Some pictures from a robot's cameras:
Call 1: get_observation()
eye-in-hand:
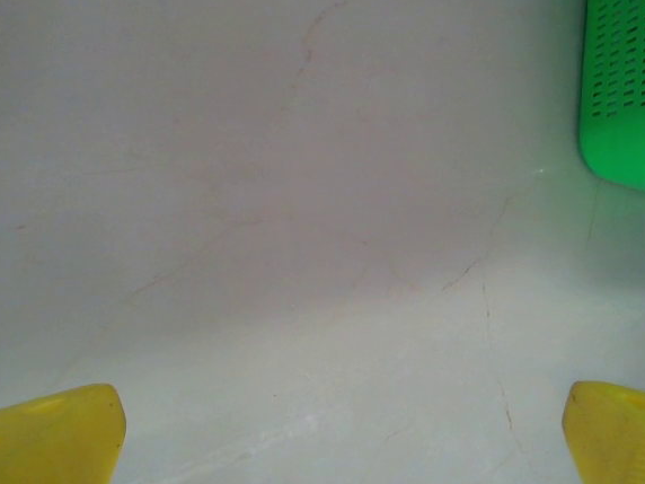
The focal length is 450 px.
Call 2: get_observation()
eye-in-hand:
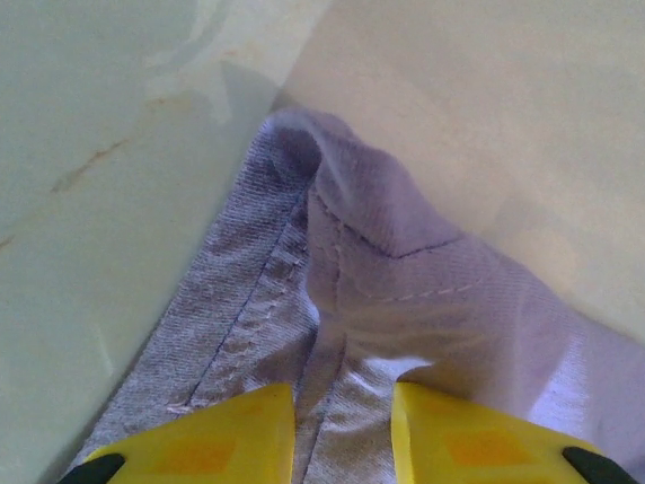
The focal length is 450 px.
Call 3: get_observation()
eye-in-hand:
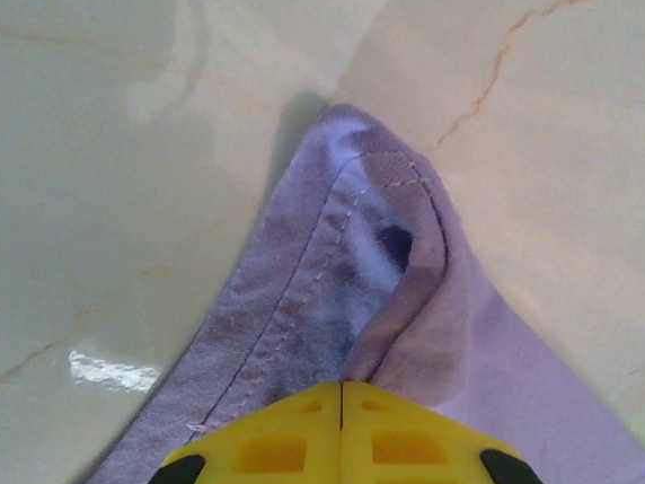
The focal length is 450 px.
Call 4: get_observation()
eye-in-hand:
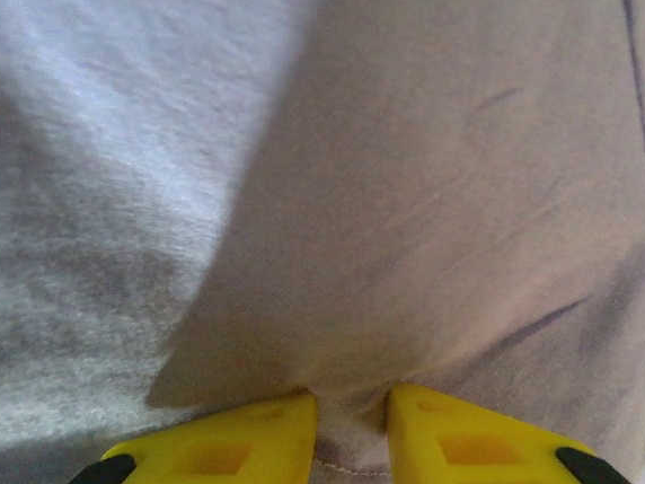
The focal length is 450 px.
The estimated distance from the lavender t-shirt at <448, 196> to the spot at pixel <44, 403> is 7.4cm.
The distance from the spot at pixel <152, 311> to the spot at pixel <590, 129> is 9.8cm.
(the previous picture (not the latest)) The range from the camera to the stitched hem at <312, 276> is 9.6cm.
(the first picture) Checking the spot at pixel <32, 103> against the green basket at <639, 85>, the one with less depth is the spot at pixel <32, 103>.
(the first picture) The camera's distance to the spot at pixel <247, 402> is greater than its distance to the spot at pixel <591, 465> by 11.5cm.
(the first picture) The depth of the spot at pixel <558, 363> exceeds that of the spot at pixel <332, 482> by 9.9cm.
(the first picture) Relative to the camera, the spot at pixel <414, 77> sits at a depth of 25.0cm.
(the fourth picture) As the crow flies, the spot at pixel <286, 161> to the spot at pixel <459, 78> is 3.5cm.
